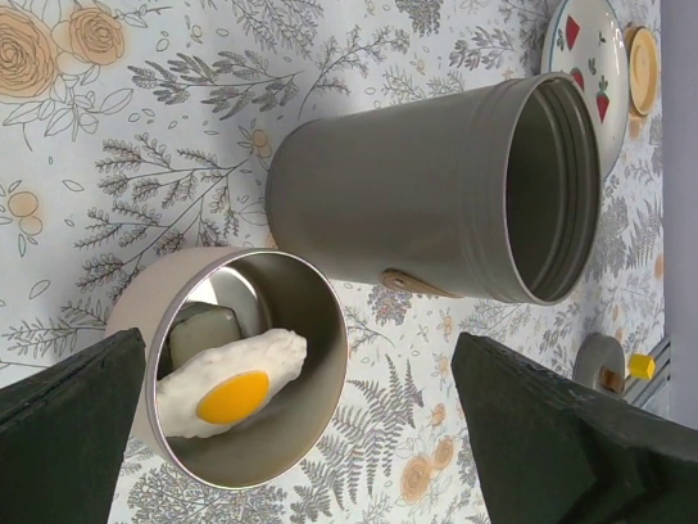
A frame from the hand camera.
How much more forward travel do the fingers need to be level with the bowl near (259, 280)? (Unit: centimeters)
12.2

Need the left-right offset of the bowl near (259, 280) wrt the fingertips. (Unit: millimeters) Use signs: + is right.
-27

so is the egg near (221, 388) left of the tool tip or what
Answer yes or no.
Yes

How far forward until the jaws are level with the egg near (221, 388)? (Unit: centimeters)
5.0

